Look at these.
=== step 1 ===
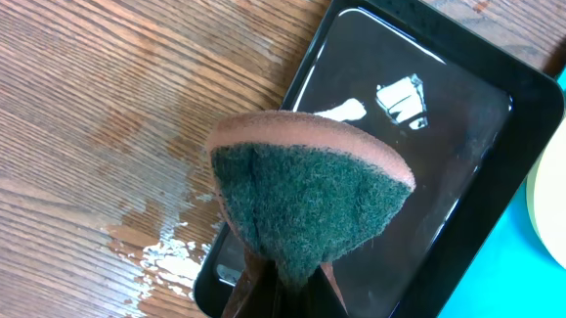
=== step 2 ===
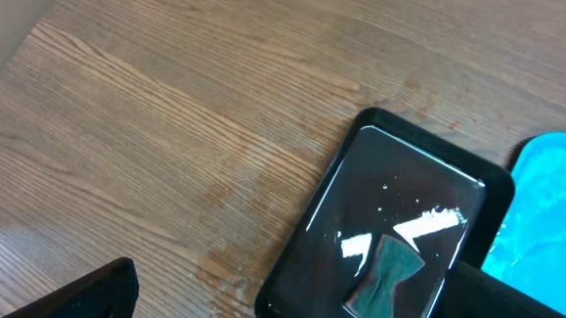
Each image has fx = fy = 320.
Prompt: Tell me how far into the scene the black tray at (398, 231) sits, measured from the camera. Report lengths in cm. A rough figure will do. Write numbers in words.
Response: thirty-seven centimetres

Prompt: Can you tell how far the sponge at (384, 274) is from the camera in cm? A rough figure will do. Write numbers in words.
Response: thirty-six centimetres

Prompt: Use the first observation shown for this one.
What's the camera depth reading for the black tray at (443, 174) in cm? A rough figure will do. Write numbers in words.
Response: twenty-seven centimetres

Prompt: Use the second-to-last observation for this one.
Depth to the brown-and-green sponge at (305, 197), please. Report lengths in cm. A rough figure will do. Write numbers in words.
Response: eight centimetres

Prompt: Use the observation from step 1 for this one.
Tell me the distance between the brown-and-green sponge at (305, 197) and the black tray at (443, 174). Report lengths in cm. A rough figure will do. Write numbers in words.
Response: twenty-three centimetres

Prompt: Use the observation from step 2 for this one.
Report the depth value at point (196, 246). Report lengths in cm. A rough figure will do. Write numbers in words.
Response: thirty-nine centimetres

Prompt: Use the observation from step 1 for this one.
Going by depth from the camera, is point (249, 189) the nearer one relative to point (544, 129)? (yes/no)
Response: yes

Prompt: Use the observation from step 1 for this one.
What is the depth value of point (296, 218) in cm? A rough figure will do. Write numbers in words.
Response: eight centimetres

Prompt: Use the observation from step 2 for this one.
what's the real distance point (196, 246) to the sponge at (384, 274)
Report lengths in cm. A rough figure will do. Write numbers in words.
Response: twenty-two centimetres

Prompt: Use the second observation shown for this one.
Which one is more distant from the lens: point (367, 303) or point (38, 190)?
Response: point (38, 190)

